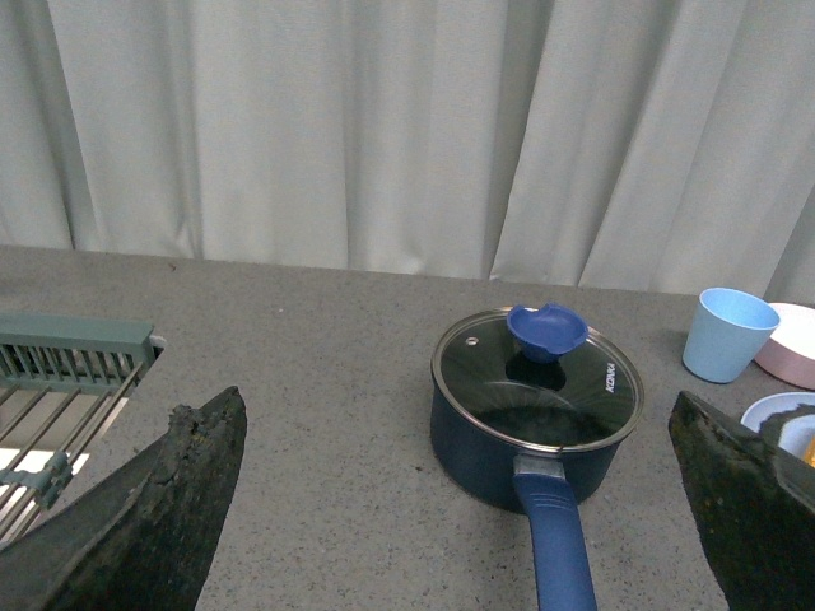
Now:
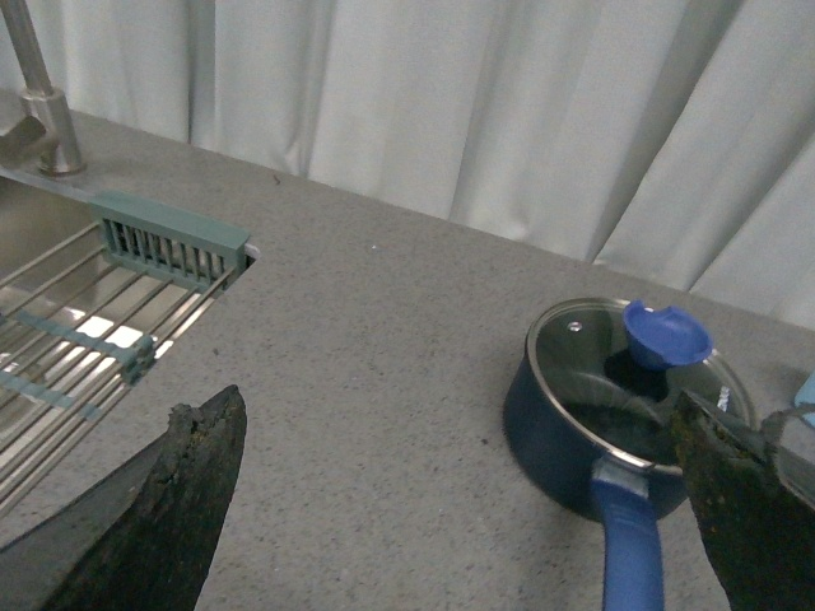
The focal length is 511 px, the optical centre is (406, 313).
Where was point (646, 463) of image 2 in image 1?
[556, 448]
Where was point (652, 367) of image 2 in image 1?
[544, 360]
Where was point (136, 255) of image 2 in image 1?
[35, 373]
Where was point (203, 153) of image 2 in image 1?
[90, 255]
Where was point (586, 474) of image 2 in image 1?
[510, 473]
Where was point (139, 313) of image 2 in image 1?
[48, 432]
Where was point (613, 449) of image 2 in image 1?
[525, 444]
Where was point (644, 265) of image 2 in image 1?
[534, 270]
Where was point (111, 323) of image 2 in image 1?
[17, 451]
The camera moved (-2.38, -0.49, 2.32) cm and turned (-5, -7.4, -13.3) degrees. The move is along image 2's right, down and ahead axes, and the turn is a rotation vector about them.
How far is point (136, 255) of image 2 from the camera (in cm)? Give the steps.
Match in image 1: (35, 373)
Lens distortion: small
Corrected for the turn = (35, 373) rotated by (5, 7.4, 13.3) degrees = (128, 253)
Shift in x = 128 - 136 = -8 px, too small to triangulate
Depth ~ 61.1 cm
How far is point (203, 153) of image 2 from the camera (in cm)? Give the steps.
Match in image 1: (90, 255)
Lens distortion: small
Corrected for the turn = (90, 255) rotated by (5, 7.4, 13.3) degrees = (195, 154)
Shift in x = 195 - 203 = -8 px, too small to triangulate
Depth ~ 71.4 cm
